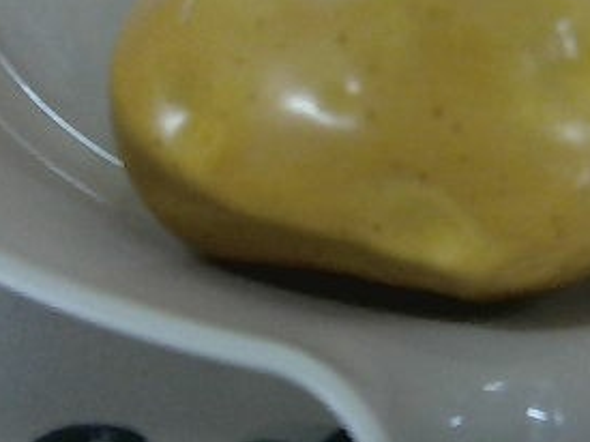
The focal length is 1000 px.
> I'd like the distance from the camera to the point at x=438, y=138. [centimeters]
12.4 cm
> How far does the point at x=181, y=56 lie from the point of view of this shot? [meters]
0.134 m
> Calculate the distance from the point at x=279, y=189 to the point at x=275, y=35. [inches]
0.8 in
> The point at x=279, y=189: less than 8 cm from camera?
No
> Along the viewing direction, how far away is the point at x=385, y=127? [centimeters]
12.5 cm
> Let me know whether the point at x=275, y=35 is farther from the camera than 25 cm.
No
